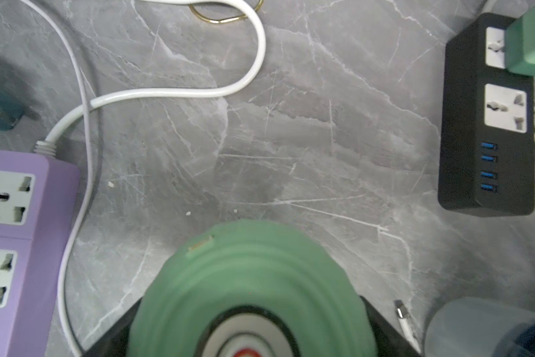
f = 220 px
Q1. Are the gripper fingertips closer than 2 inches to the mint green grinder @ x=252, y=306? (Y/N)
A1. Y

